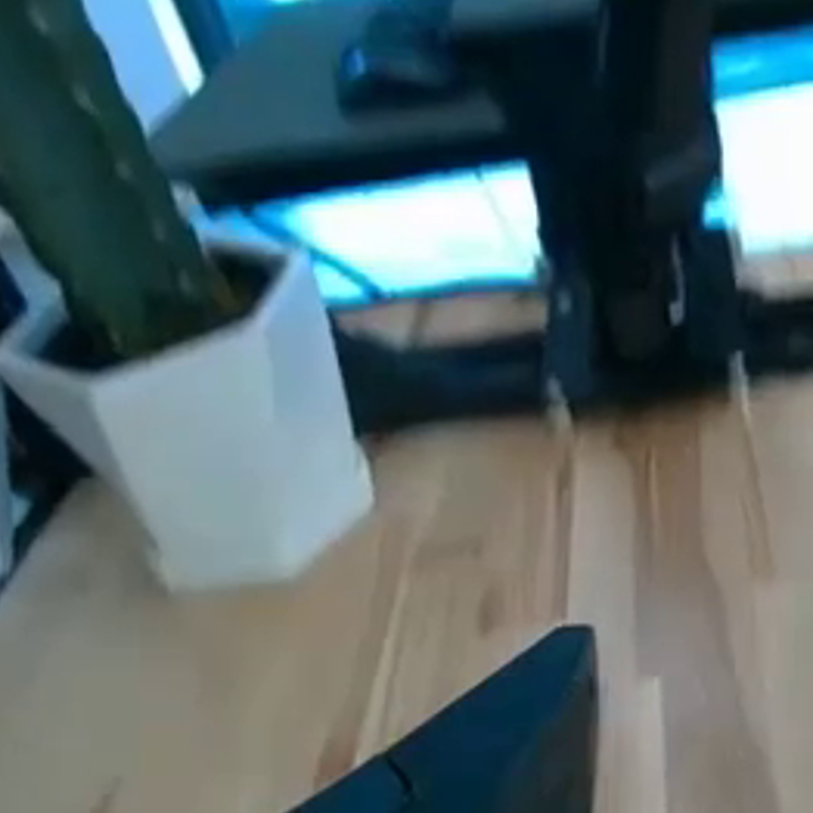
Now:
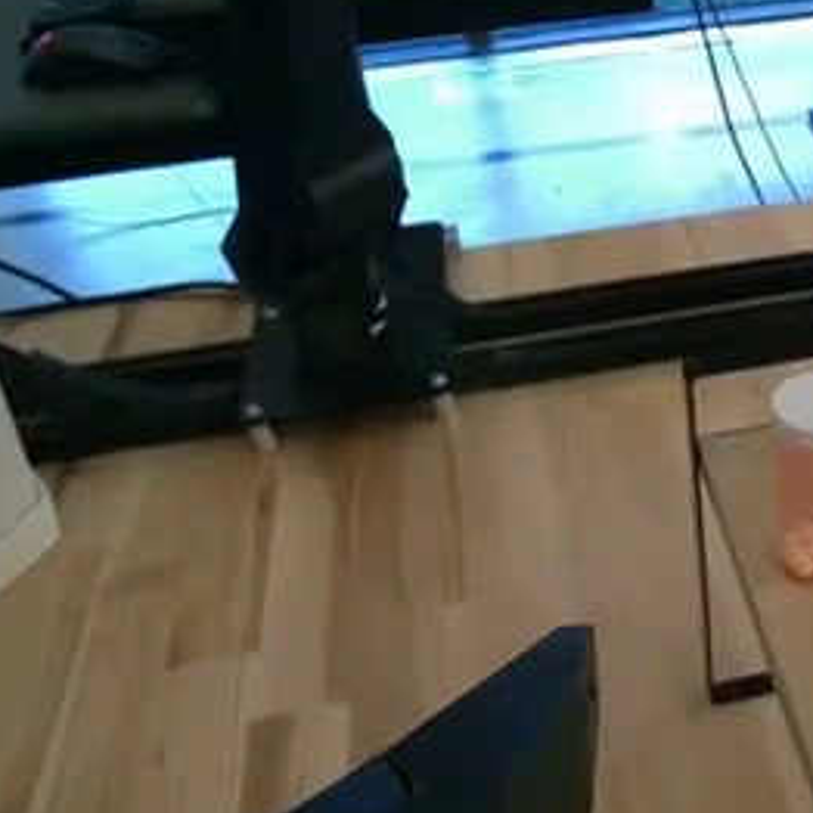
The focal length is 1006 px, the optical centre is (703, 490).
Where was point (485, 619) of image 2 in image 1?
[796, 601]
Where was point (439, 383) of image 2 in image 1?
[735, 366]
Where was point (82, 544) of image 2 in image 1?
[393, 512]
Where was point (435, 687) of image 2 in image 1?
[749, 666]
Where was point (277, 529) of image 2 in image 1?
[577, 505]
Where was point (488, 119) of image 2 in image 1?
hidden
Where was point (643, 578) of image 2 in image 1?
out of view
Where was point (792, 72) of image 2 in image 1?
out of view
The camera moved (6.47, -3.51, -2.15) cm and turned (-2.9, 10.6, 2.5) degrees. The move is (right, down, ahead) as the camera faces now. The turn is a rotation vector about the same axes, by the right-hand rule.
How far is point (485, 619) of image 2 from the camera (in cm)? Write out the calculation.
In image 1: (796, 601)
Lens distortion: small
With the camera's turn undone = (796, 601) rotated by (2.9, -10.6, -2.5) degrees = (613, 549)
Parallax in x = 613 - 485 = 128 px
Pixels from centre = 613 - 703 = -90 px
Depth = (focal length * move right - pixels from centre * move ahead) / parallax = (1006 * 6.47 - (-90) * (-2.15)) / 128 = (6508.82 - 193.5) / 128 = 6315.32 / 128 = 49.3 cm
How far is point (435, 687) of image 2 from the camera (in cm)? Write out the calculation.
In image 1: (749, 666)
Lens distortion: small
With the camera's turn undone = (749, 666) rotated by (2.9, -10.6, -2.5) degrees = (569, 617)
Parallax in x = 569 - 435 = 134 px
Pixels from centre = 569 - 703 = -134 px
Depth = (focal length * move right - pixels from centre * move ahead) / parallax = (1006 * 6.47 - (-134) * (-2.15)) / 134 = (6508.82 - 288.1) / 134 = 6220.72 / 134 = 46.4 cm
